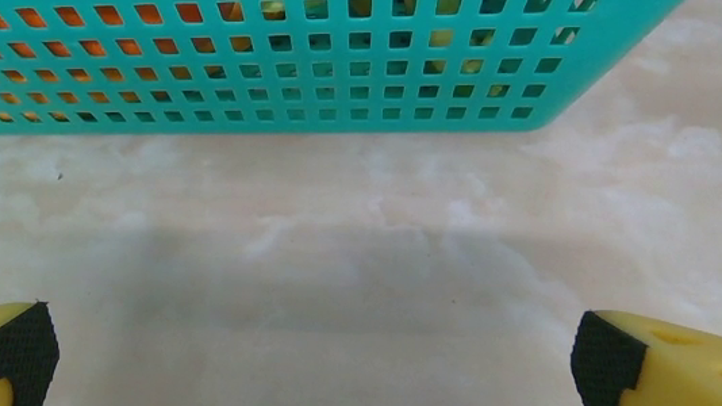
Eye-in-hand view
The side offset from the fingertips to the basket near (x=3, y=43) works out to 8.7 centimetres to the left.
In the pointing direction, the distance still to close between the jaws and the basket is 7.4 centimetres.
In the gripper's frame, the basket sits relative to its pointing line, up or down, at 3.1 centimetres up.
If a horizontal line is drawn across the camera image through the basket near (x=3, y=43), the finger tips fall below it.
